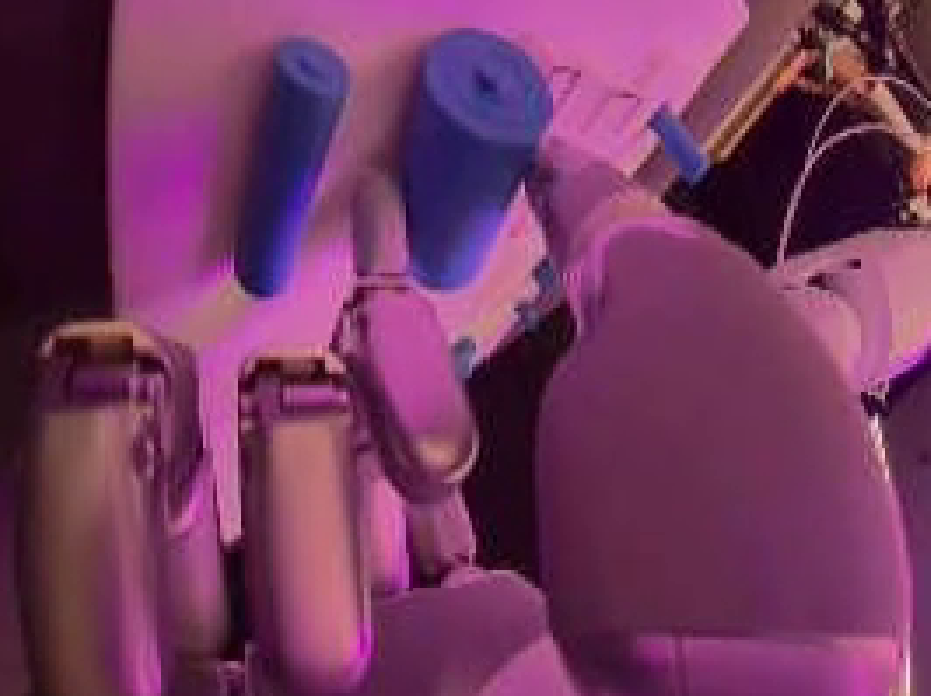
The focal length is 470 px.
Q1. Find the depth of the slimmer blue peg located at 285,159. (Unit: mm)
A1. 82 mm.

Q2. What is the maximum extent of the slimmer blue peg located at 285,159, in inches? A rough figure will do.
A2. 2 in.

